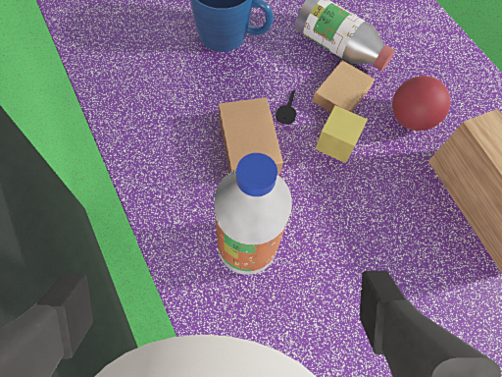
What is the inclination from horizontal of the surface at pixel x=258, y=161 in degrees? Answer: 0
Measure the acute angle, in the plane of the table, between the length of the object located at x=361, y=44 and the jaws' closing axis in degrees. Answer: 39
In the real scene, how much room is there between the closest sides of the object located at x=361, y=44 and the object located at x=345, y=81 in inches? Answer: 0.2
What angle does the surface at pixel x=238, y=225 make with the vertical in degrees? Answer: 29
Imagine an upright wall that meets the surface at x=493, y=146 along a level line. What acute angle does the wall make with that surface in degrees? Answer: 90
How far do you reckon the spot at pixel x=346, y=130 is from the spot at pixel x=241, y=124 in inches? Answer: 4.8
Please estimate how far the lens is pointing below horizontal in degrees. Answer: 65
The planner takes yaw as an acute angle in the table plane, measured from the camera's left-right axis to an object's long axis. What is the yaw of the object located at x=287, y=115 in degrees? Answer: 72
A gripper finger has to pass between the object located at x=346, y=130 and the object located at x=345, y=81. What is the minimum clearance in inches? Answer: 0.6
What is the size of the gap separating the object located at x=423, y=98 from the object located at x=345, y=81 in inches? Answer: 1.4
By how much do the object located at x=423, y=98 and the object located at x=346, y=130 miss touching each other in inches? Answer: 1.8
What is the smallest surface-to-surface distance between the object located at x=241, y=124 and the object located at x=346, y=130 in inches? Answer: 2.0
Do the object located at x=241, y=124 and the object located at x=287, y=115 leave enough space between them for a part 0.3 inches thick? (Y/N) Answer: Y
